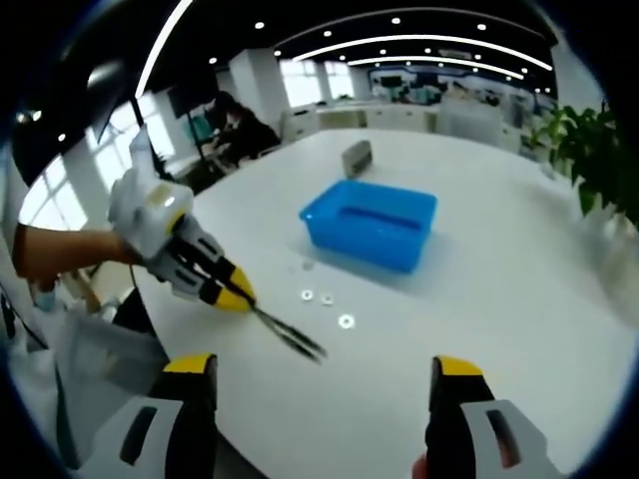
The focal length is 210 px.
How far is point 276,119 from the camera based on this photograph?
3.123 m

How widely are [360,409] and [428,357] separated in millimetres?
82

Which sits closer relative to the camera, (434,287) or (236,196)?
(434,287)

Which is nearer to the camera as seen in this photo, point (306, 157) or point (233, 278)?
point (233, 278)

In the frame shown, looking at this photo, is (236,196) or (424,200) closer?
(424,200)

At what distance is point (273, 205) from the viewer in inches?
18.00

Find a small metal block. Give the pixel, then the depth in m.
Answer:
(356, 158), 0.453 m

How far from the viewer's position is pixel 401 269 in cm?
25.0

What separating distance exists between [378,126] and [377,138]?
1856mm

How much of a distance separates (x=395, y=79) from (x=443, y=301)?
5.185m

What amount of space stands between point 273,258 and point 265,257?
15 millimetres

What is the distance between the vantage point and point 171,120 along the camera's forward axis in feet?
7.804

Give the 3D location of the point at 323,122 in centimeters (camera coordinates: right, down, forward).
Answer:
(2.0, -199.3, 274.1)

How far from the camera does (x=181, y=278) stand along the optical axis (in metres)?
0.187

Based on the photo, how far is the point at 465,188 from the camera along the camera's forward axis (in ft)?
1.268

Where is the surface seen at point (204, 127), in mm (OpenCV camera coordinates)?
(-990, -1061, 1322)

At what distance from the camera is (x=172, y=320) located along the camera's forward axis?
0.255 m

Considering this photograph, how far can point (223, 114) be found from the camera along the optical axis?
5.423 ft

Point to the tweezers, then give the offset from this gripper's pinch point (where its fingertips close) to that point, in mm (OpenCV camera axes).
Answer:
(284, 334), offset (-47, 28, 95)
